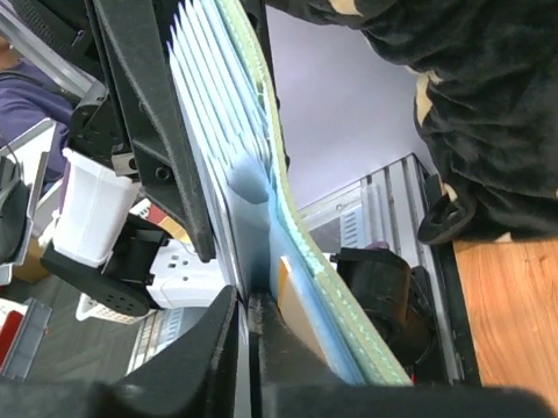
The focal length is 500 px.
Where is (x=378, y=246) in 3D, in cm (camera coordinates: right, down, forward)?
(13.3, 5.1, 67.5)

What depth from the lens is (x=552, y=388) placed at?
437 millimetres

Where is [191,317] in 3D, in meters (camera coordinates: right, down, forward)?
(-0.152, 0.189, 0.857)

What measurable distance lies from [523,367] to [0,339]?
346.9cm

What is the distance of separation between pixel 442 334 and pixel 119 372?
222.9 centimetres

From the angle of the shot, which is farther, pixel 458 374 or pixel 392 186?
pixel 392 186

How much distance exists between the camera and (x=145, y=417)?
4.1cm

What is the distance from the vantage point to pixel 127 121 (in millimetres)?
207

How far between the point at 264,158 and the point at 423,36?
371 millimetres

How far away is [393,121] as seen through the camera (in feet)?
2.352

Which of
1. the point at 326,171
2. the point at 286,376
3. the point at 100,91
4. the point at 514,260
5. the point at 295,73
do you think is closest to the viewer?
the point at 286,376

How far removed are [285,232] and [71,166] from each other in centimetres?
33.0

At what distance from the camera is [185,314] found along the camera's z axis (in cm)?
87.4

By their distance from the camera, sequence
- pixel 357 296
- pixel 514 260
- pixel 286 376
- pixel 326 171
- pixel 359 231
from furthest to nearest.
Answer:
1. pixel 326 171
2. pixel 359 231
3. pixel 514 260
4. pixel 357 296
5. pixel 286 376

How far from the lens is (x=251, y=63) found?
0.361 feet

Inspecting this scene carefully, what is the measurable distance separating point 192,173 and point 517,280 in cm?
46.4

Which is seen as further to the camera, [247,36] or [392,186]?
[392,186]

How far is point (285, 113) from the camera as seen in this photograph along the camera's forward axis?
71.6 centimetres

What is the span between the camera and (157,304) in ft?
1.722

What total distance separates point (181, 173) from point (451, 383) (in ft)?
1.439

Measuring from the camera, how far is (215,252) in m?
0.161

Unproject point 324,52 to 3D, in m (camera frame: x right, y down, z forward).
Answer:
(0.058, -0.199, 0.650)

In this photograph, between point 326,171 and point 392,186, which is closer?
point 392,186
